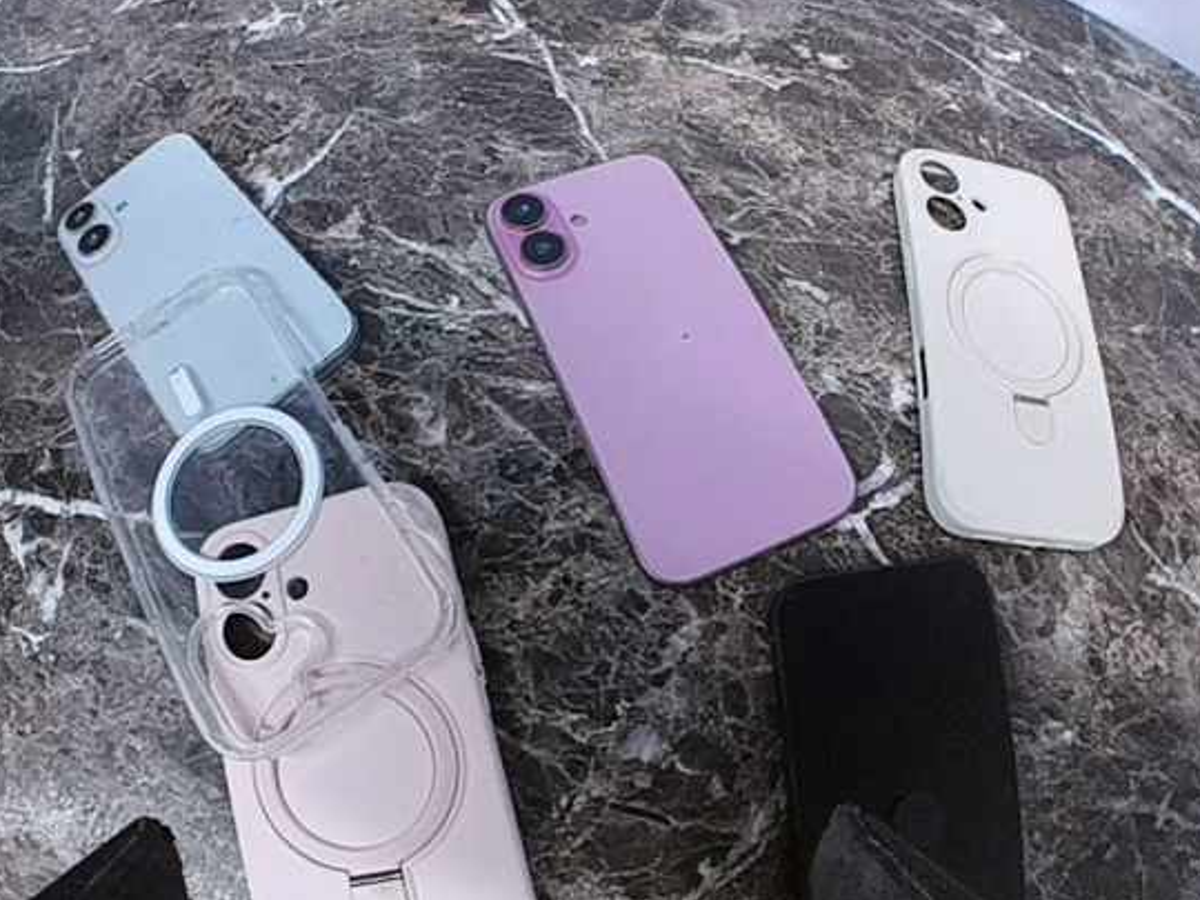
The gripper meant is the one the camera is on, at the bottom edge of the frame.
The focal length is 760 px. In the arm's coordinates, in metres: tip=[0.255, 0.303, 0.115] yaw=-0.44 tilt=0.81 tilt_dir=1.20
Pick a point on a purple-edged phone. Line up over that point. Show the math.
Purple-edged phone: at (714, 452)
Where the gripper would land: (528, 817)
Offset right in the picture ≈ 0.056 m
Offset up in the picture ≈ 0.100 m
Picture right, in the arm's axes = (cos(yaw), sin(yaw)) = (cos(-0.44), sin(-0.44)) = (0.905, -0.426)
Picture up, in the arm's axes = (-sin(yaw), cos(yaw)) = (0.426, 0.905)
Move = offset right × picture right + offset up × picture up = 0.056 × (0.905, -0.426) + 0.100 × (0.426, 0.905) = (0.093, 0.067) m
New position = tip + move = (0.255, 0.303) + (0.093, 0.067) = (0.348, 0.370) m
Length of the move = √(0.093² + 0.067²) = 0.115 m
Lined up before the move (within 0.02 m)? 0.115 ≥ 0.02, so no
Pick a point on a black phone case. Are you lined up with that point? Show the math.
Black phone case: at (892, 705)
Where the gripper would land: (528, 817)
Offset right in the picture ≈ 0.102 m
Offset up in the picture ≈ 0.025 m
Picture right, in the arm's axes = (cos(yaw), sin(yaw)) = (cos(-0.44), sin(-0.44)) = (0.905, -0.426)
Picture up, in the arm's axes = (-sin(yaw), cos(yaw)) = (0.426, 0.905)
Move = offset right × picture right + offset up × picture up = 0.102 × (0.905, -0.426) + 0.025 × (0.426, 0.905) = (0.103, -0.021) m
New position = tip + move = (0.255, 0.303) + (0.103, -0.021) = (0.358, 0.282) m
Length of the move = √(0.103² + (-0.021)²) = 0.105 m
Lined up (within 0.02 m)? 0.105 ≥ 0.02, so no
